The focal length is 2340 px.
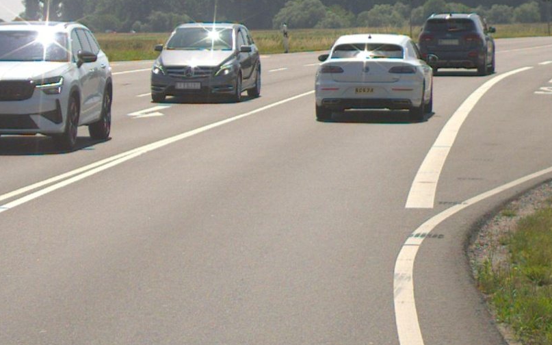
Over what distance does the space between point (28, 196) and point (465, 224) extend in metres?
4.78

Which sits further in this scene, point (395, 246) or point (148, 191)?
point (148, 191)

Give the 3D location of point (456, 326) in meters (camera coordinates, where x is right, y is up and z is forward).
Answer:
(0.98, -0.83, 12.80)

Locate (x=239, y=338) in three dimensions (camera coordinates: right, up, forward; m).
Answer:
(-0.19, -0.85, 12.12)

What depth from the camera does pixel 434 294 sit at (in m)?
14.3

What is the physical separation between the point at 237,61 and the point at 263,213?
27065 mm

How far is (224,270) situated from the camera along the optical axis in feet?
51.3

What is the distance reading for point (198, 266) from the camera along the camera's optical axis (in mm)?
15840

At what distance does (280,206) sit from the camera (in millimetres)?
21216

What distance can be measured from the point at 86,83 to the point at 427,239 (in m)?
12.9

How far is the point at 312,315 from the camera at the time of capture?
13129 millimetres

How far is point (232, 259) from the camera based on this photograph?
16.4 meters

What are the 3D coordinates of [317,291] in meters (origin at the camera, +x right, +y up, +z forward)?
(0.25, -0.72, 14.37)

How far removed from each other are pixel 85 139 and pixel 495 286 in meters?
16.4

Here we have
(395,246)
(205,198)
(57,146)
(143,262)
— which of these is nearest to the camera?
(143,262)

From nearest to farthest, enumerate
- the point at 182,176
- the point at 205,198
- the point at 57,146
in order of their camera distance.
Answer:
the point at 205,198, the point at 182,176, the point at 57,146

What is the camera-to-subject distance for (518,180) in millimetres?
24864

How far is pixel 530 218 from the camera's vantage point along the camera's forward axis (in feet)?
68.6

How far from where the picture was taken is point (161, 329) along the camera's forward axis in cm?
1254

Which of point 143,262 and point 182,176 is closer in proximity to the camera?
point 143,262

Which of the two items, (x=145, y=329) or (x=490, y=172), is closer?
(x=145, y=329)

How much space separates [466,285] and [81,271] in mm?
2576

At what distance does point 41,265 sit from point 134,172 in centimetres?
955
